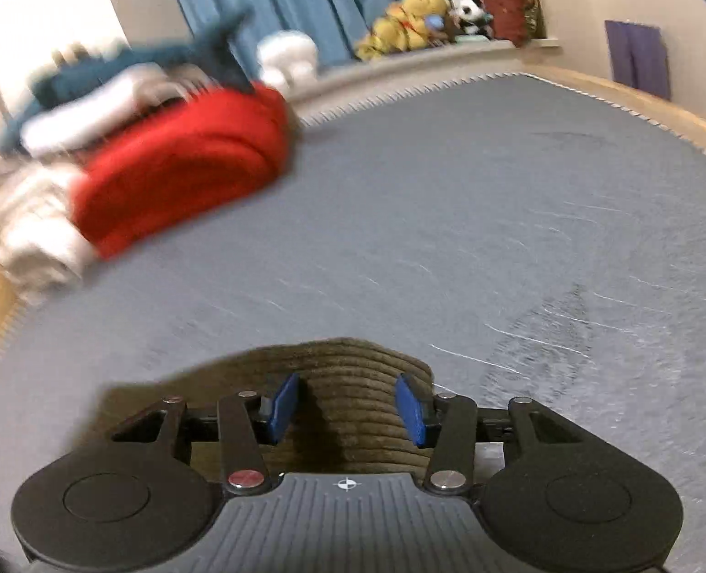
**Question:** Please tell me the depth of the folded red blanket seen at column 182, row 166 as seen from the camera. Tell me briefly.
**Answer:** 68.3 centimeters.

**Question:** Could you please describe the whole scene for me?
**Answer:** A black and grey gripper with blue fingertips is at the bottom of the view, with a brown ribbed piece of fabric just beyond it on a wide grey surface that looks like a bed. A pile of fabric items, including a bright red one, sits on the left. Plush toys and a blue curtain can be seen in the background.

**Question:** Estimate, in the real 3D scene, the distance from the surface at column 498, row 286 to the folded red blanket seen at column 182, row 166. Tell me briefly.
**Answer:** Around 70.2 centimeters, point to point.

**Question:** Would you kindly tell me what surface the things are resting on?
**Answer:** They are on a wide, grey, fabric-covered surface that looks like a bed.

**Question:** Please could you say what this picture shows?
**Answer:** It shows a gripper in front of a brown ribbed cloth on a grey bed-like surface, with a pile of fabrics and some soft toys further back.

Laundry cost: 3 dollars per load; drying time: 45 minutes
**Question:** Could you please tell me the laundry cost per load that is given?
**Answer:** The laundry cost is 3 dollars per load.

